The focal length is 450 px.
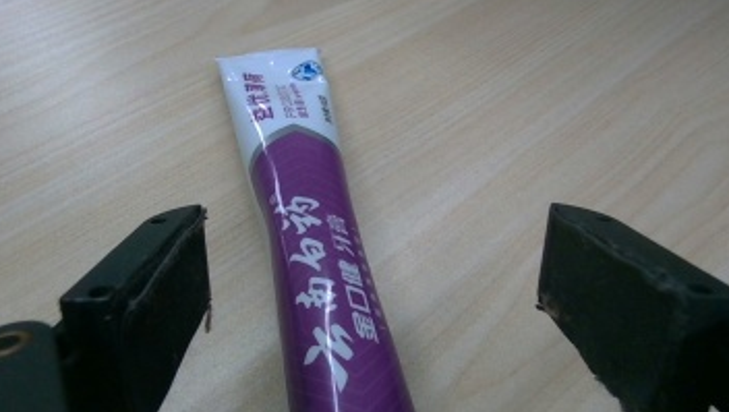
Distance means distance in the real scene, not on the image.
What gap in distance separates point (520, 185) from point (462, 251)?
3.8 cm

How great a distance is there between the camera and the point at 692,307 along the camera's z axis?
2.48 inches

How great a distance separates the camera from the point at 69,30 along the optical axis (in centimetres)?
20.8

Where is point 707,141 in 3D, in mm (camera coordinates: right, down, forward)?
(136, -26, 185)

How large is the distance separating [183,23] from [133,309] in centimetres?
19.2

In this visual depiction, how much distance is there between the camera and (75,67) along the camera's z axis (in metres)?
0.193

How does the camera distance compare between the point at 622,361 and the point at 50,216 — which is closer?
the point at 622,361

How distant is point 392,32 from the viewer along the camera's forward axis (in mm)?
217

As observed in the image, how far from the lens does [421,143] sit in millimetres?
177

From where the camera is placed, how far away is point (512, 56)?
0.690ft

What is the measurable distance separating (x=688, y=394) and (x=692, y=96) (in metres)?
0.180

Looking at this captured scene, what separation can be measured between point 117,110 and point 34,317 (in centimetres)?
8.9

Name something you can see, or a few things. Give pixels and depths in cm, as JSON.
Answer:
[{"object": "tube", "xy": [319, 259], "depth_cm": 11.7}]

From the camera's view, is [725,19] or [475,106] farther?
[725,19]

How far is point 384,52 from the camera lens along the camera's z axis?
20.8 cm

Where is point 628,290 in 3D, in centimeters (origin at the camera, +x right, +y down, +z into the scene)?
(4.1, 1.3, 7.3)

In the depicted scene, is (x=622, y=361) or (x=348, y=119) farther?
(x=348, y=119)

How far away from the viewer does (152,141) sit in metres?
0.171
